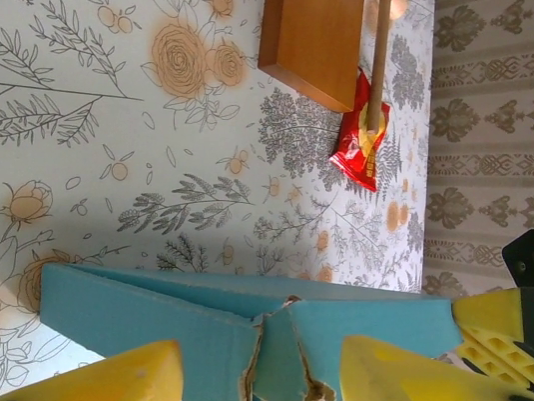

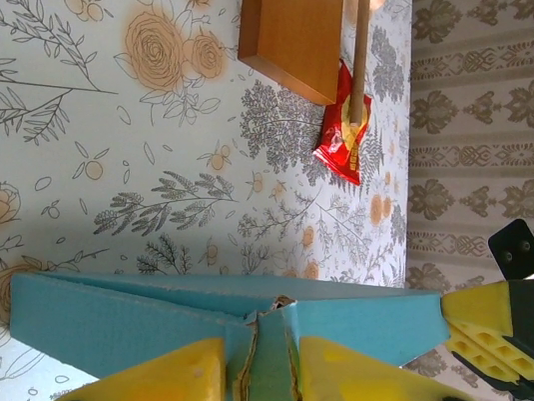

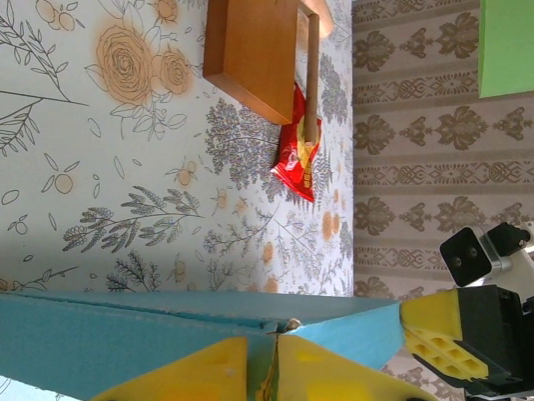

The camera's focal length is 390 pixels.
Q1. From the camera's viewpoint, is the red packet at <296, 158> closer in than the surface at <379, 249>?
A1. yep

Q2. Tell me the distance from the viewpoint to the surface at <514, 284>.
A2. around 11.5 inches

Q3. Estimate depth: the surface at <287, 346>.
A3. around 3.3 inches

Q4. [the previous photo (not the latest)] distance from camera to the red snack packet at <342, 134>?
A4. around 15.0 inches

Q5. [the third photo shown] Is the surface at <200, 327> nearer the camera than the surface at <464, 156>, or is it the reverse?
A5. the surface at <200, 327>

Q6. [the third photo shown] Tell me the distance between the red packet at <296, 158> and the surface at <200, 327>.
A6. around 12.1 inches

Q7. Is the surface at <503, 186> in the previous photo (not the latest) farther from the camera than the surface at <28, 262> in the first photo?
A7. yep

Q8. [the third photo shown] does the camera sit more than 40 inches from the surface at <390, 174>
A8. nope

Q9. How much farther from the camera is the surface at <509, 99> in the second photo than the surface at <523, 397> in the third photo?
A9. 13.0 inches

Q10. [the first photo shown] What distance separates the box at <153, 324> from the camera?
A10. around 5.0 inches

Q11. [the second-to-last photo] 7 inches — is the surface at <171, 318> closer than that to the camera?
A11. yep

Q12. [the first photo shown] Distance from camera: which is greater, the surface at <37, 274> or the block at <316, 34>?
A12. the block at <316, 34>

